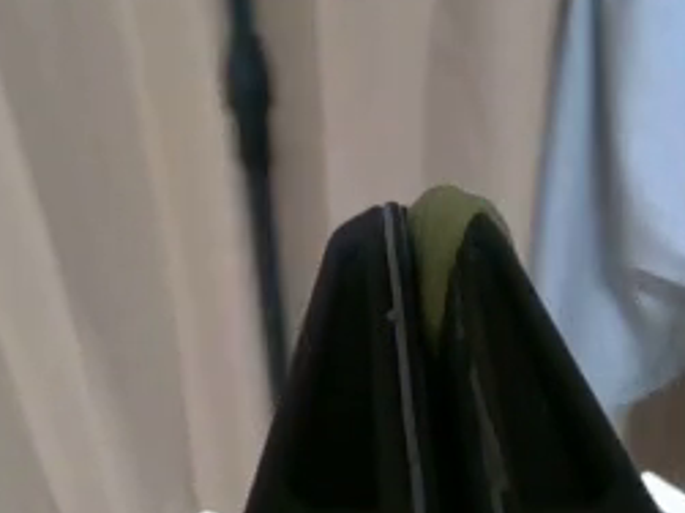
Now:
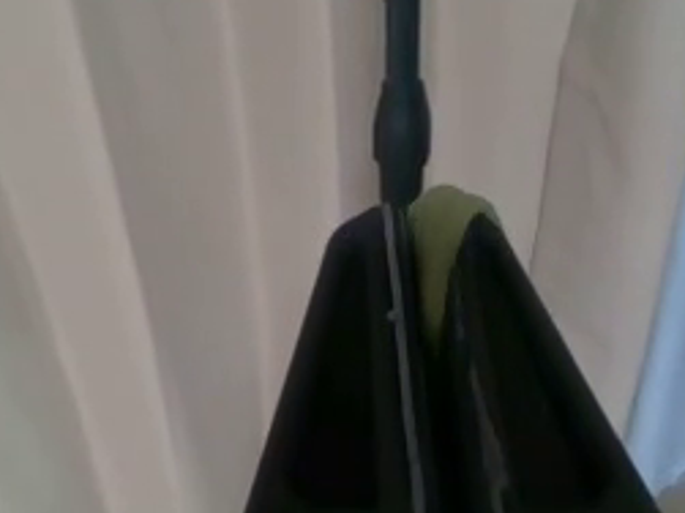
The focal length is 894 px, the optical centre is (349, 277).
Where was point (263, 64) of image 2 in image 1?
[151, 30]
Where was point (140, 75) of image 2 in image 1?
[38, 41]
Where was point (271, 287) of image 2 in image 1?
[179, 245]
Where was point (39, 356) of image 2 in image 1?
out of view
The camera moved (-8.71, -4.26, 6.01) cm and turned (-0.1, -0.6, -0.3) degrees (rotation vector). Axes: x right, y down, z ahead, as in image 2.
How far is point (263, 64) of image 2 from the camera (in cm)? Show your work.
Match in image 1: (151, 30)
Lens distortion: small
Corrected for the turn = (151, 30) rotated by (0.1, 0.6, 0.3) degrees = (162, 28)
Shift in x = 162 - 263 = -101 px
Pixels from centre = 162 - 349 = -187 px
Depth = (focal length * move right - pixels from centre * move ahead) / shift = (894 * (-8.71) - (-187) * 6.01) / (-101) = (-7786.74 - (-1123.87)) / (-101) = -6662.87 / (-101) = 66.0 cm
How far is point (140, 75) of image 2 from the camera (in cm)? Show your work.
Match in image 1: (38, 41)
Lens distortion: small
Corrected for the turn = (38, 41) rotated by (0.1, 0.6, 0.3) degrees = (50, 39)
Shift in x = 50 - 140 = -90 px
Pixels from centre = 50 - 349 = -299 px
Depth = (focal length * move right - pixels from centre * move ahead) / shift = (894 * (-8.71) - (-299) * 6.01) / (-90) = (-7786.74 - (-1796.99)) / (-90) = -5989.75 / (-90) = 66.6 cm
